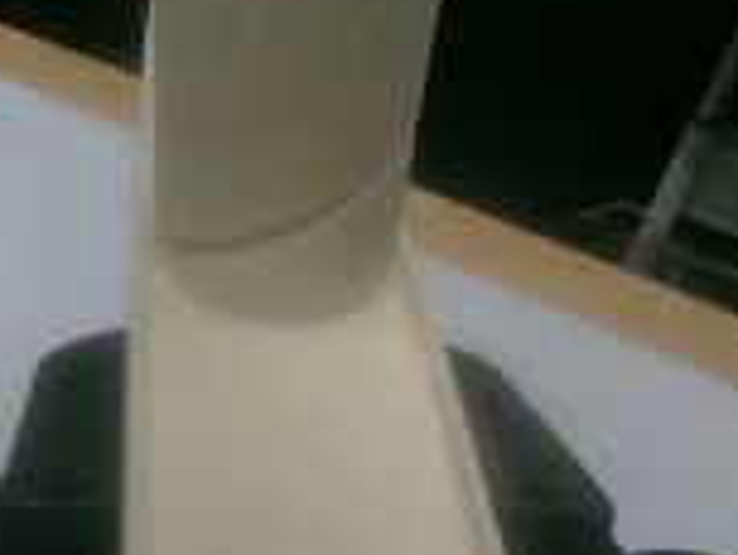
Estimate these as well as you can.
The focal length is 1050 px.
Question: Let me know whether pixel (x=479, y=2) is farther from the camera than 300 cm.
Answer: No.

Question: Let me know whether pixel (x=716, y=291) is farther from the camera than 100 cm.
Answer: Yes.

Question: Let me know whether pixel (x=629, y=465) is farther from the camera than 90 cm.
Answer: No.

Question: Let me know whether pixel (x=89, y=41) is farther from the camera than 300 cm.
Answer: No.

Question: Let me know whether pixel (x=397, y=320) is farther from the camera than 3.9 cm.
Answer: Yes.

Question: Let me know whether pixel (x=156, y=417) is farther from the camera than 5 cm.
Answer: Yes.

